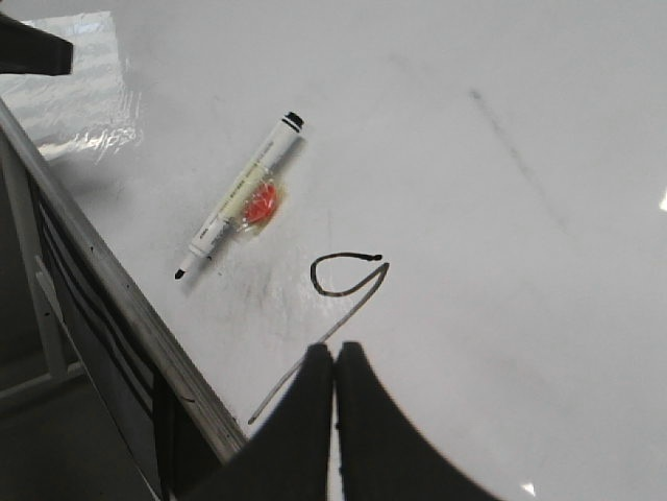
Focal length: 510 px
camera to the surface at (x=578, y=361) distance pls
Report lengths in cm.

Depth: 24.1 centimeters.

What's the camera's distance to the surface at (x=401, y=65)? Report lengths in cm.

The depth is 35.7 centimeters.

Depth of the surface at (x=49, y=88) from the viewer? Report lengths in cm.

Approximately 57.6 centimeters.

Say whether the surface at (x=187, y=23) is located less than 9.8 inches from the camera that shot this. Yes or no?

No.

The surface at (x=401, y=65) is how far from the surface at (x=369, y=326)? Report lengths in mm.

Around 183 millimeters, point to point.

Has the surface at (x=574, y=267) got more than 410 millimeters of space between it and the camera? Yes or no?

No.

